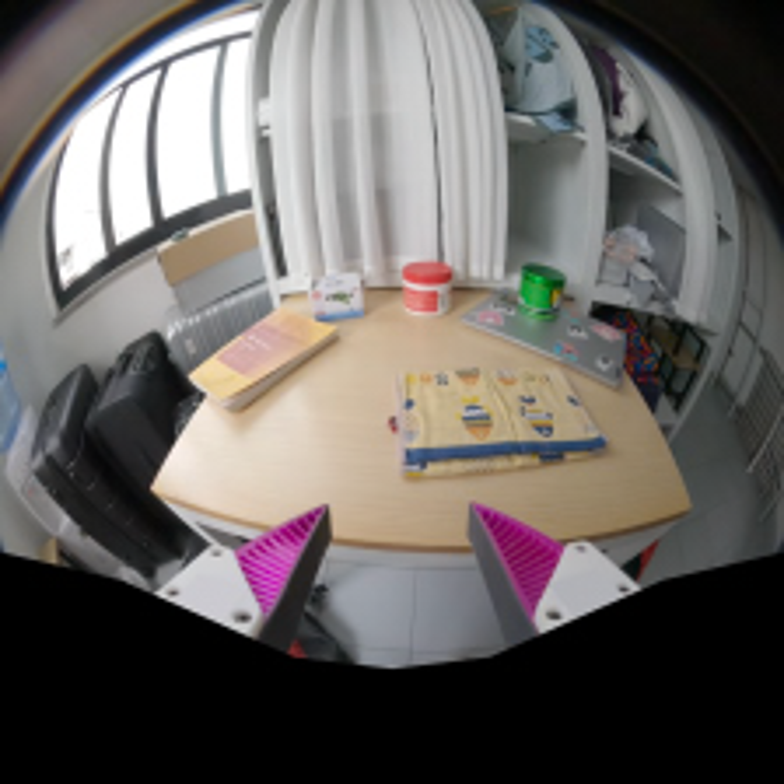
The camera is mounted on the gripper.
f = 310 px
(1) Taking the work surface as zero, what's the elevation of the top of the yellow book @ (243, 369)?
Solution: Its top is 1.1 in up.
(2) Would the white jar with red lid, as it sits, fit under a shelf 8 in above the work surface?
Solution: Yes.
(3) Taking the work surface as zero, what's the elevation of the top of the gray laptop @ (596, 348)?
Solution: It reaches 0.8 in.
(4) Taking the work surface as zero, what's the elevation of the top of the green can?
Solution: It reaches 4.1 in.
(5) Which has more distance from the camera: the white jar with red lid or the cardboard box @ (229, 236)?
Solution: I'd go with the cardboard box.
